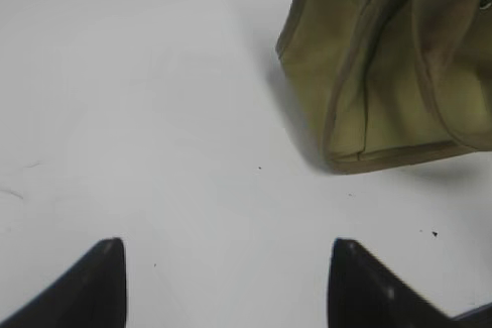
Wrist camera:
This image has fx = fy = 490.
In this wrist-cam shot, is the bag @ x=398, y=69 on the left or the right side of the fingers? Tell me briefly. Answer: It's right for the bag.
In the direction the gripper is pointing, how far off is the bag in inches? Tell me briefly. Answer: 9.8 inches in the pointing direction.
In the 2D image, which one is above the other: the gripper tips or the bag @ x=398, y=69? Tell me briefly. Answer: In the 2D image, the bag @ x=398, y=69 is above the gripper tips.
